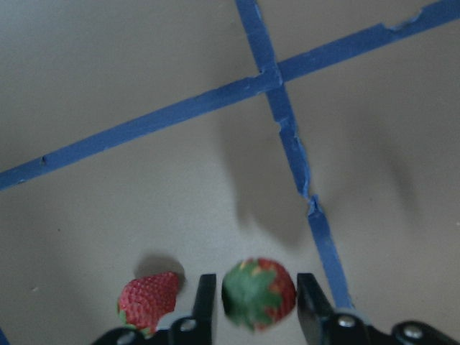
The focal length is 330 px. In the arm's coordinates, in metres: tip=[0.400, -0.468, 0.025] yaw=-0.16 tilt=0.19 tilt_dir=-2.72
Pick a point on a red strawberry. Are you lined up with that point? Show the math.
Red strawberry: pixel (257, 287)
Going straight down, the gripper lands at: (256, 293)
Gap right in the image ≈ 0.003 m
Gap up in the image ≈ 0.014 m
Image right, in the arm's axes = (cos(yaw), sin(yaw)) = (cos(-0.16), sin(-0.16)) = (0.987, -0.159)
Image up, in the arm's axes = (-sin(yaw), cos(yaw)) = (0.159, 0.987)
Move = gap right · image right + gap up · image up = 0.003 · (0.987, -0.159) + 0.014 · (0.159, 0.987) = (0.005, 0.013) m
Goal = tip + move = (0.400, -0.468) + (0.005, 0.013) = (0.405, -0.455) m
Distance to move = √(0.005² + 0.013²) = 0.014 m
Lined up (within 0.02 m)? 0.014 < 0.02, so yes
